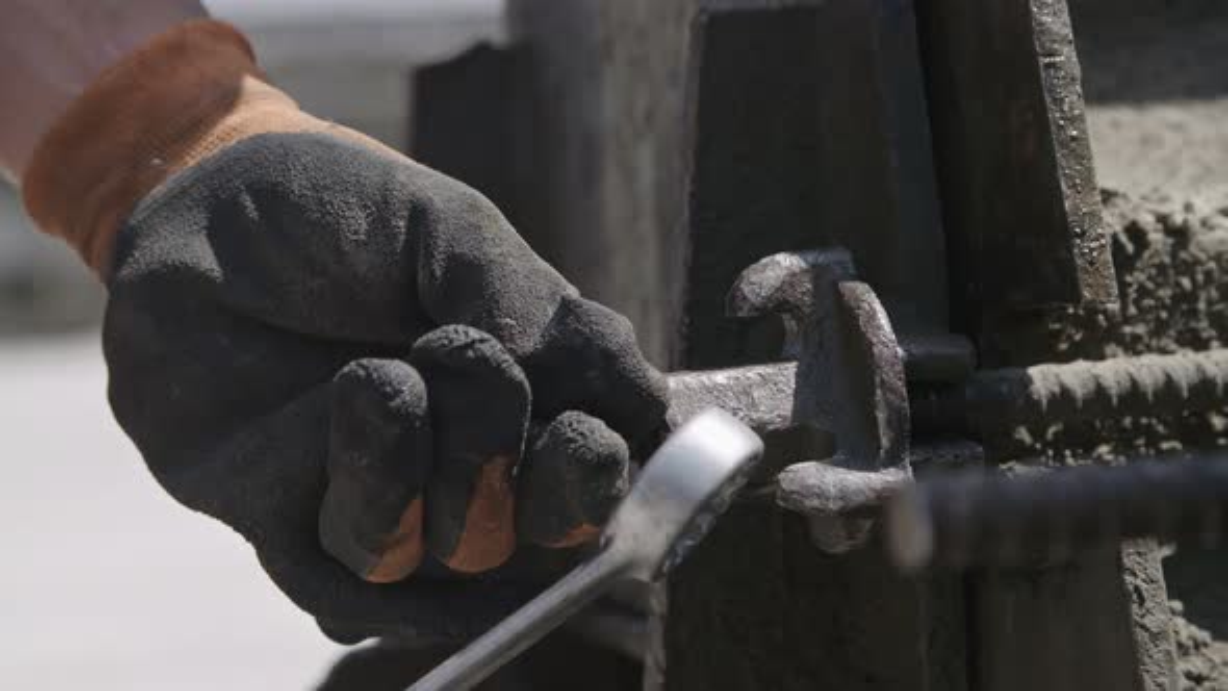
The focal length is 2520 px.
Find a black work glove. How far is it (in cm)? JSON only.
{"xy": [336, 346], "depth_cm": 73.8}
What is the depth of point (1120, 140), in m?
0.89
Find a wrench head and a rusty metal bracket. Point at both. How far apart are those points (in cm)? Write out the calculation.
Wrench head: at (681, 492), depth: about 63.6 cm
Rusty metal bracket: at (835, 388), depth: about 73.7 cm
Gap across the image: about 5.4 cm
Depth gap = 73.7 - 63.6 = 10.1 cm
Distance = sqrt(gap across the image^2 + depth gap^2) = sqrt(5.4^2 + 10.1^2) = 11.5 cm
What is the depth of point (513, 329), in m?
0.71
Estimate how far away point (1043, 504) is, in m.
0.53
